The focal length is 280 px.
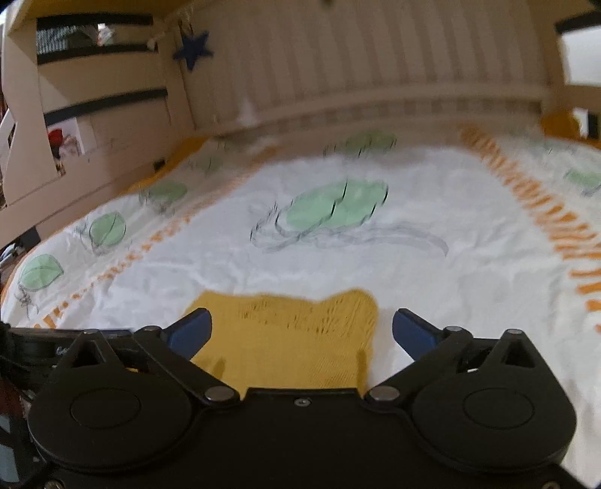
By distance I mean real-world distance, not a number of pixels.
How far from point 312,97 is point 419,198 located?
0.878 metres

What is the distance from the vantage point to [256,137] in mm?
1287

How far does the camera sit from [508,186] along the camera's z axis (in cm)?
43.7

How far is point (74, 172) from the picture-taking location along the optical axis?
772mm

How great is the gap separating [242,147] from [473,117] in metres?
1.027

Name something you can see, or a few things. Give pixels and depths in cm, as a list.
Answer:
- blue star [192,51]: 111.9 cm

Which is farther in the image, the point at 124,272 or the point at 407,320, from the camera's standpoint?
the point at 124,272

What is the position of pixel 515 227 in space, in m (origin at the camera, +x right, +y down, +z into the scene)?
(0.301, -0.027, 0.315)

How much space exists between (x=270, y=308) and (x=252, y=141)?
1.170 metres

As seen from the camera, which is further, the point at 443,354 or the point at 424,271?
the point at 424,271

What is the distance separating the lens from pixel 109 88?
33.69 inches

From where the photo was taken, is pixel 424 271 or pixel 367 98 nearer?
pixel 424 271

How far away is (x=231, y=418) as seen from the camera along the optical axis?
4.9 centimetres

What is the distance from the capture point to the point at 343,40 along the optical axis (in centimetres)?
96.9

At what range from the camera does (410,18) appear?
825 mm

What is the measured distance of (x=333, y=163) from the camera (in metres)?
0.844

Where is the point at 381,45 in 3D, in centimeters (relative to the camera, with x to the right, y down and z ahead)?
(32.9, -84.7, 93.1)

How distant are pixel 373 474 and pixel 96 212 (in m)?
0.933
